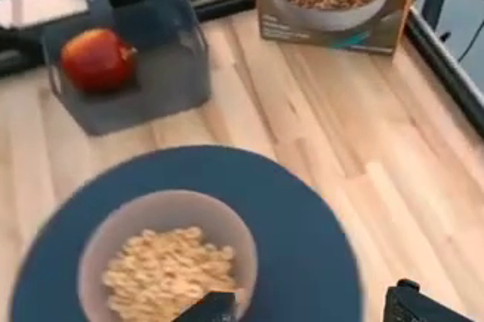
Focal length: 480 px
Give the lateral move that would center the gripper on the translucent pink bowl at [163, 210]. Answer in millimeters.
Left 124mm
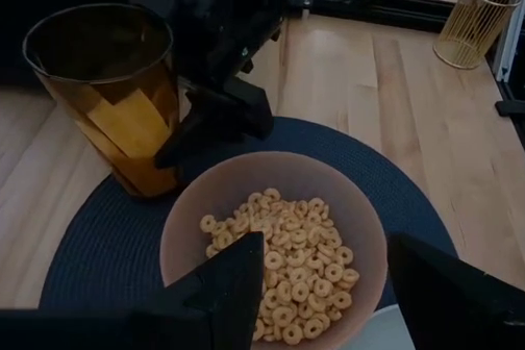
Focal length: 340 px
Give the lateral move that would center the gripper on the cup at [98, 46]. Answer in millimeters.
Left 165mm
